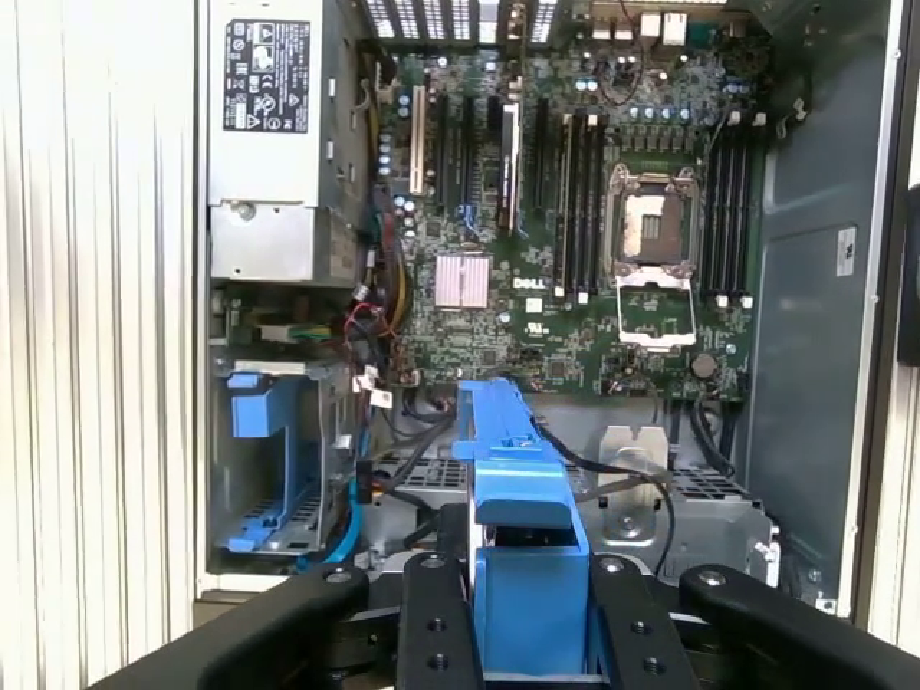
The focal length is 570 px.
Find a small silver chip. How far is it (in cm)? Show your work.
Position in the image: (462, 273)
Edges: (461, 308), (463, 255)
Size in the image = √((463 − 461)² + (308 − 255)²) = 53 px
Actual size ≈ 4.5 cm
Distance = focal length × actual size / size in the image = 570 × 4.5 / 53 = 48.4 cm
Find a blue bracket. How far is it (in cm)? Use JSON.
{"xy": [532, 582], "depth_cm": 10.9}
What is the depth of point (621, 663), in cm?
8.4
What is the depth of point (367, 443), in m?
0.435
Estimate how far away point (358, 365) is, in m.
0.449
